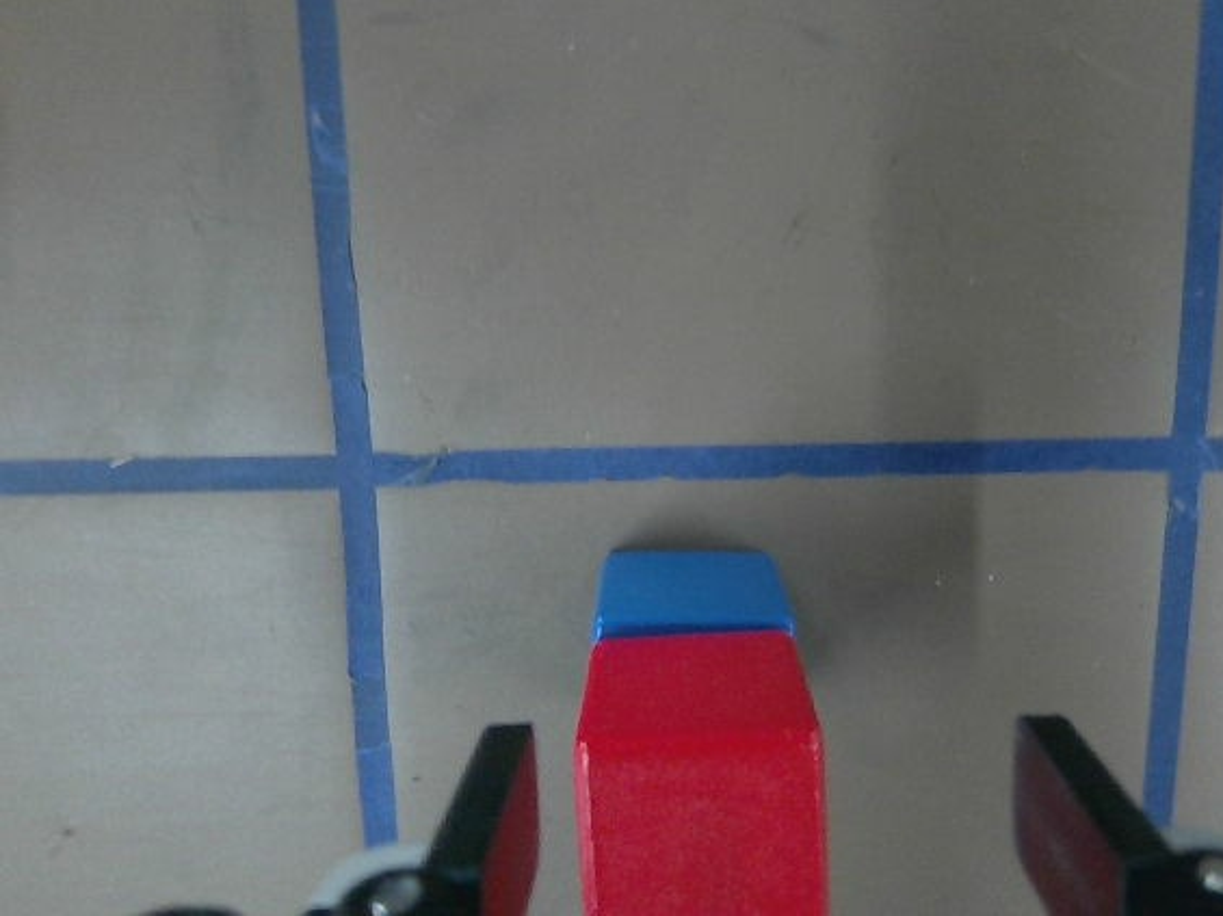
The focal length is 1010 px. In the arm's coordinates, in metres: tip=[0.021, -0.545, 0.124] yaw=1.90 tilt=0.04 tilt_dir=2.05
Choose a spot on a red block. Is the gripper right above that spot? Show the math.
Red block: pixel (700, 737)
Where the gripper would land: (731, 585)
Offset right in the picture ≈ -0.011 m
Offset up in the picture ≈ -0.012 m
Picture right, in the arm's axes = (cos(yaw), sin(yaw)) = (cos(1.90), sin(1.90)) = (-0.323, 0.946)
Picture up, in the arm's axes = (-sin(yaw), cos(yaw)) = (-0.946, -0.323)
Move = offset right × picture right + offset up × picture up = -0.011 × (-0.323, 0.946) + (-0.012) × (-0.946, -0.323) = (0.015, -0.007) m
Target = tip + move = (0.021, -0.545) + (0.015, -0.007) = (0.036, -0.552) m
Length of the move = √(0.015² + (-0.007)²) = 0.017 m
Lined up (within 0.02 m)? 0.017 < 0.02, so yes
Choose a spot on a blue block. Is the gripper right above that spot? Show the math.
Blue block: pixel (656, 592)
Where the gripper would land: (731, 585)
Offset right in the picture ≈ -0.019 m
Offset up in the picture ≈ -0.002 m
Picture right, in the arm's axes = (cos(yaw), sin(yaw)) = (cos(1.90), sin(1.90)) = (-0.323, 0.946)
Picture up, in the arm's axes = (-sin(yaw), cos(yaw)) = (-0.946, -0.323)
Move = offset right × picture right + offset up × picture up = -0.019 × (-0.323, 0.946) + (-0.002) × (-0.946, -0.323) = (0.008, -0.017) m
Target = tip + move = (0.021, -0.545) + (0.008, -0.017) = (0.029, -0.562) m
Length of the move = √(0.008² + (-0.017)²) = 0.019 m
Lined up (within 0.02 m)? 0.019 < 0.02, so yes
